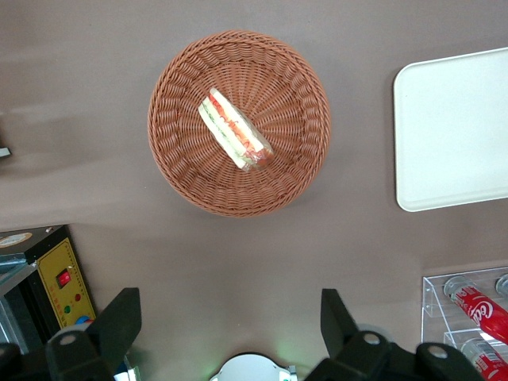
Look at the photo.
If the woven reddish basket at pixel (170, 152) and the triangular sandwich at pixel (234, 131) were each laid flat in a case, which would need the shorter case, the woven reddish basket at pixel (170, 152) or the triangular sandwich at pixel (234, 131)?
the triangular sandwich

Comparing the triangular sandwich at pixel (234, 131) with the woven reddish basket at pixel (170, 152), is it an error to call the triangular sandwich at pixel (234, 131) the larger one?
yes

